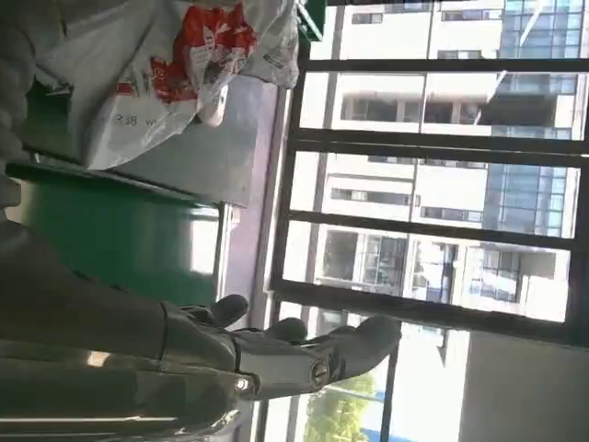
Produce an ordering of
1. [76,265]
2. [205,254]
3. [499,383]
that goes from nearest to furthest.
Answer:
[76,265] → [205,254] → [499,383]

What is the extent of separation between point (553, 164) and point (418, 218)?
101.1 centimetres

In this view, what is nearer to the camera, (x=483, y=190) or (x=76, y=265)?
(x=76, y=265)

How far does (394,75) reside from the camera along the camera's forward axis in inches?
128.61

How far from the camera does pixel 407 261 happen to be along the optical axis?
3.128 metres

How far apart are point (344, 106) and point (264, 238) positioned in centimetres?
131.3

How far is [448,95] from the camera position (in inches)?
122.46

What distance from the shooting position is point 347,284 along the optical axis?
3257mm

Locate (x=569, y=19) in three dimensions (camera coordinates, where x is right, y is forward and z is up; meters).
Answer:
(1.982, 2.858, 1.453)

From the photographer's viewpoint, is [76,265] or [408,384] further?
[408,384]

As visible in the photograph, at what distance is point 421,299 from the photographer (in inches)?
120.68

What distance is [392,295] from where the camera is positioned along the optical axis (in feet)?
10.291

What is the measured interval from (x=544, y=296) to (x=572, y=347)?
363mm

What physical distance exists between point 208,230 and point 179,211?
0.125m

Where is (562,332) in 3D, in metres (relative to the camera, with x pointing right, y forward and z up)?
(1.865, 2.741, -0.779)

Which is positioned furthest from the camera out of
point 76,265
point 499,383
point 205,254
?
point 499,383

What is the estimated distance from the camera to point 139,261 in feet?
2.172

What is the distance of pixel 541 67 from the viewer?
2901mm

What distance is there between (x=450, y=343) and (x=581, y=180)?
1479 mm

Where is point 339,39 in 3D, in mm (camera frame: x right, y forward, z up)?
(384, 3441, 1572)

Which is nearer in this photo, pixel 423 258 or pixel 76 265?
pixel 76 265

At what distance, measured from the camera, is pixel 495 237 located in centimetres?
293.0

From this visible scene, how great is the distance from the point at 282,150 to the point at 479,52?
170.1 cm
